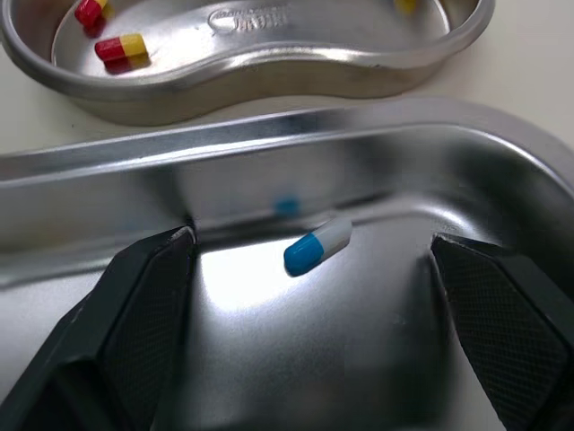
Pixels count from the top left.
### Suppose the camera were aimed squarely at the blue-white capsule located at (319, 244). Which way, right or left, should it pan to center the pinched red-yellow capsule located at (86, 15)?
left

### In the camera's image, would moving the pinched red-yellow capsule located at (86, 15) straight to the left head it toward the blue-white capsule located at (319, 244)?
no

